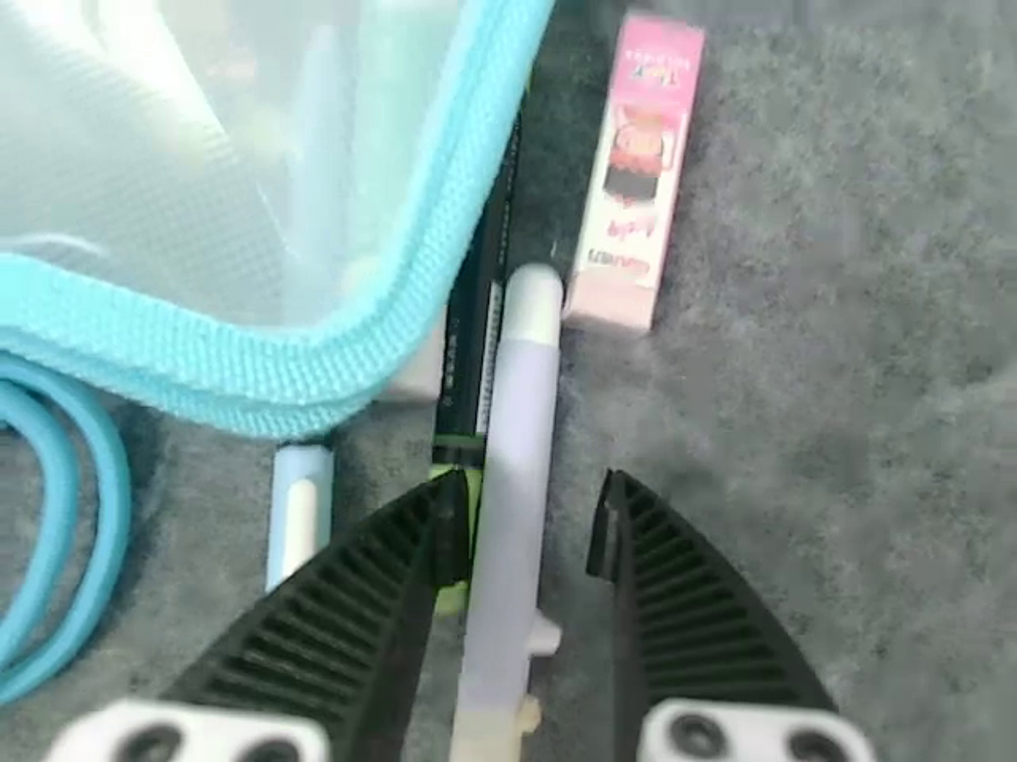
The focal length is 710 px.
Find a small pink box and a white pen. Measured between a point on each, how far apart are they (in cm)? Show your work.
Small pink box: at (644, 130), depth ≈ 13.4 cm
White pen: at (510, 634), depth ≈ 12.8 cm
Offset across the image ≈ 9.5 cm
Depth offset = 13.4 - 12.8 = 0.6 cm
Straight-line distance = √(offset across the image² + depth offset²) = √(9.5² + 0.6²) = 9.5 cm
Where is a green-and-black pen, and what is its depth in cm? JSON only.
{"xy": [471, 324], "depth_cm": 13.2}
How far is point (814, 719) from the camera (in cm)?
7.5
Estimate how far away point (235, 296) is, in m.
0.137
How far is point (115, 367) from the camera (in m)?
0.101
